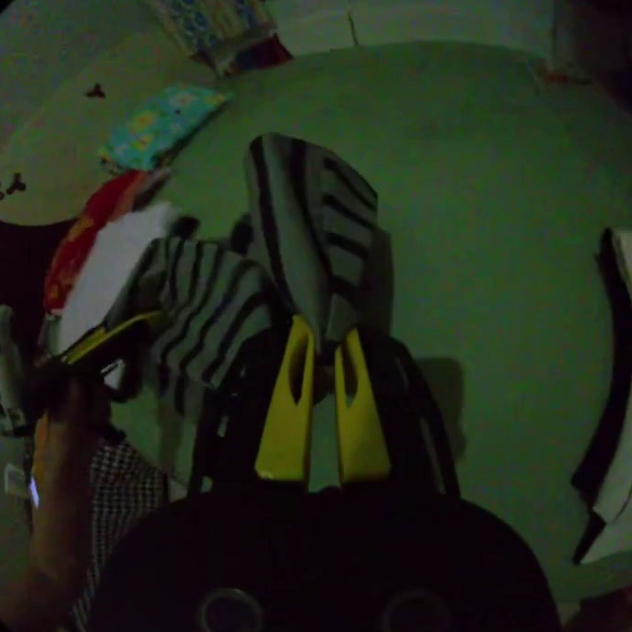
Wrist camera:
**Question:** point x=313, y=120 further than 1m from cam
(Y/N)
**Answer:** N.

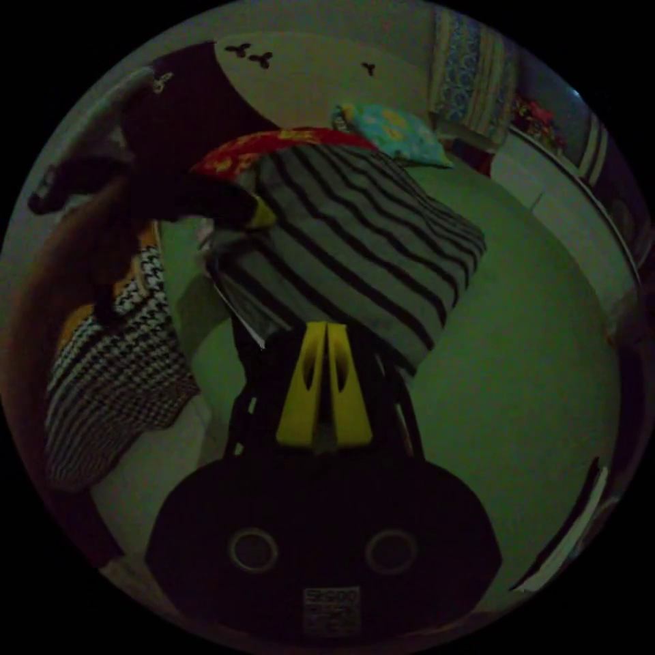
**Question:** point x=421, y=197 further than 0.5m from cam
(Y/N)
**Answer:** N.

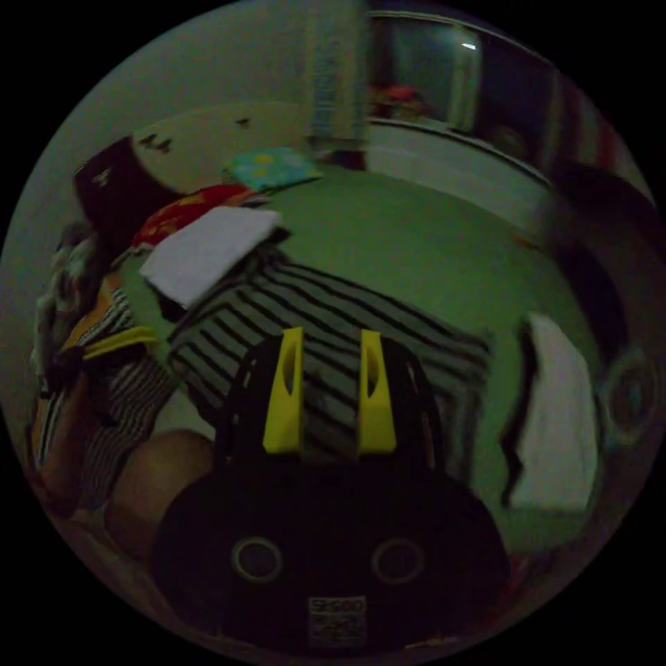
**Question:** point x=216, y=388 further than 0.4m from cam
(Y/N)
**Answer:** N.

